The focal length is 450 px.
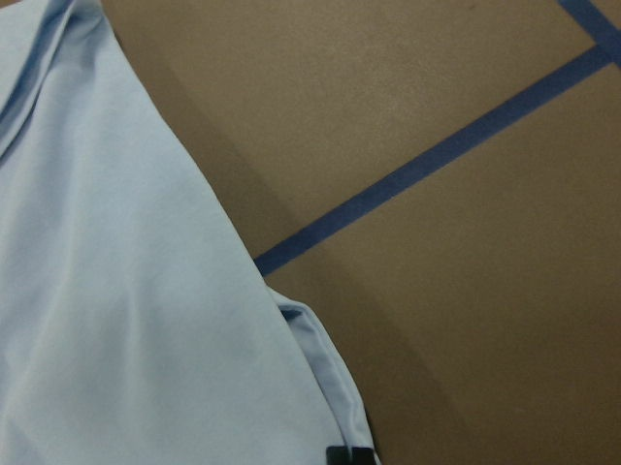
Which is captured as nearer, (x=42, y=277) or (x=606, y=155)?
(x=606, y=155)

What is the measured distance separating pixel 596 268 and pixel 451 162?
70 mm

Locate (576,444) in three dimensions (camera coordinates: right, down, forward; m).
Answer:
(0.097, 0.078, 0.163)

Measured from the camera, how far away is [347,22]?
0.727 feet

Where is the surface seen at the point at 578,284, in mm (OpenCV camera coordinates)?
(103, 21, 173)

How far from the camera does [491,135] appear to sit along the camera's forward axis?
193 millimetres

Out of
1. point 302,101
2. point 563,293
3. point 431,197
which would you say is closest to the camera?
point 563,293

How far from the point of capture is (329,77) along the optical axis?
0.218m

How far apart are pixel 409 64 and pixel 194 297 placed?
0.147m

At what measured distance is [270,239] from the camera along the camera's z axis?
20.9cm

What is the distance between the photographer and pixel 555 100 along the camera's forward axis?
18.9 centimetres

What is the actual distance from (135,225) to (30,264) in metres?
0.067

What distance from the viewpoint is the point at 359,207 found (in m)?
0.201

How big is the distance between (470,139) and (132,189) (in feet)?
0.535

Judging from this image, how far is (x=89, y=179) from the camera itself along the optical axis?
23.5 centimetres

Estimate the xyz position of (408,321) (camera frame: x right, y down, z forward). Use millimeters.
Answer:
(40, 37, 186)

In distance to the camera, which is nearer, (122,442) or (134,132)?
(122,442)

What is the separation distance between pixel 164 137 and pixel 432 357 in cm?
16.5

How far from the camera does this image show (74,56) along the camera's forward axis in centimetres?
25.6

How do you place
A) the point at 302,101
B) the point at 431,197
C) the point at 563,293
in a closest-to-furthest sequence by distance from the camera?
1. the point at 563,293
2. the point at 431,197
3. the point at 302,101

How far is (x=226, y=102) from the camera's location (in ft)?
0.754

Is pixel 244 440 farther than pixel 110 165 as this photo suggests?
No

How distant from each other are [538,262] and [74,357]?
0.210 meters
